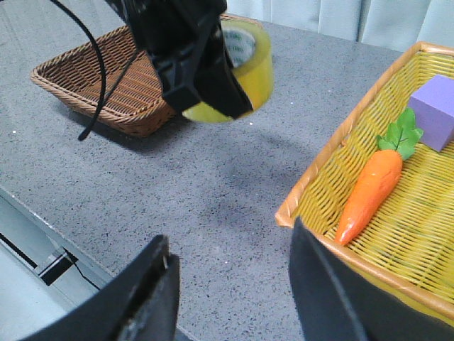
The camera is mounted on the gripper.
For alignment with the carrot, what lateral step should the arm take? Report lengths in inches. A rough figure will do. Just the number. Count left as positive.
-6
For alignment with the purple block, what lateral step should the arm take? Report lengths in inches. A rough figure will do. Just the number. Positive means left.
-9
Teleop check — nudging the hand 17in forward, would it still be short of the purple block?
no
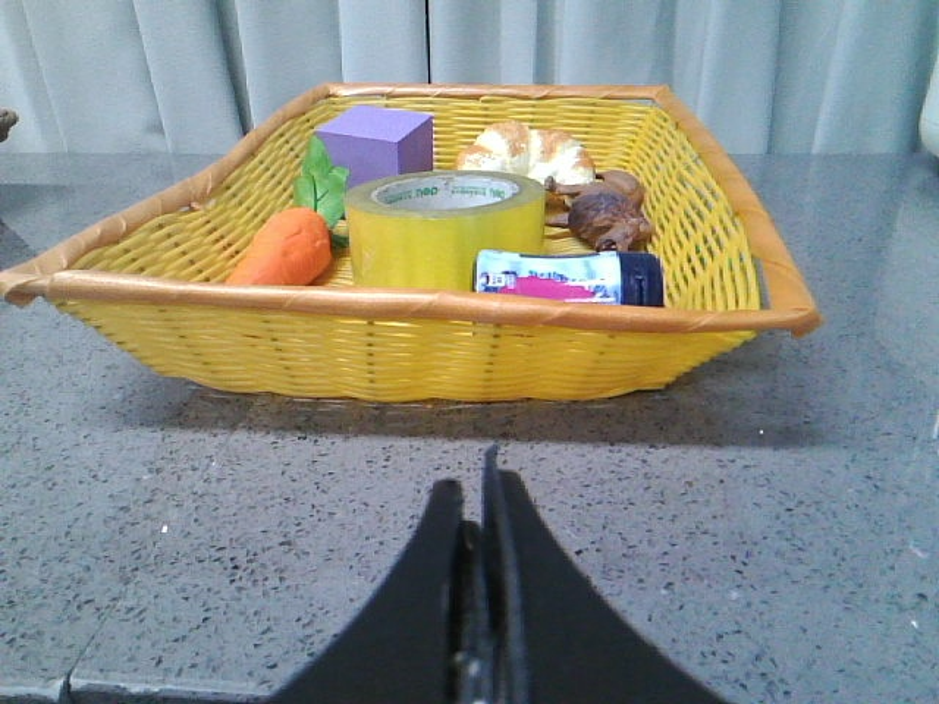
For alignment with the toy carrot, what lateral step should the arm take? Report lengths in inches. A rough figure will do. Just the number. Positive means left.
4
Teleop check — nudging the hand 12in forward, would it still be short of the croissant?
yes
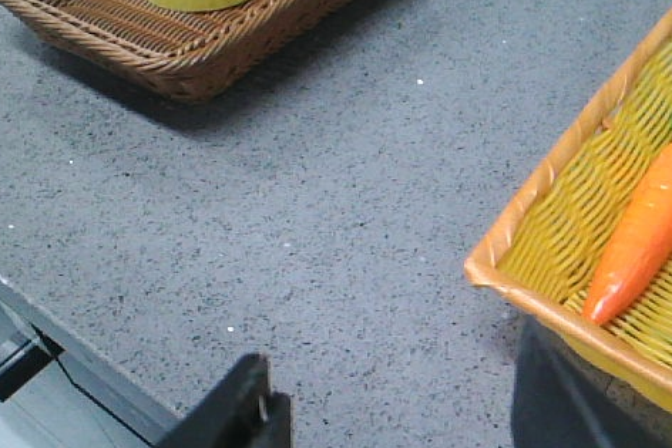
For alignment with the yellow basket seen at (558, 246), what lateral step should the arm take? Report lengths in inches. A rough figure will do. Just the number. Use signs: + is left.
-3
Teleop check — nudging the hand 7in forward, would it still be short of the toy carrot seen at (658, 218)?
yes
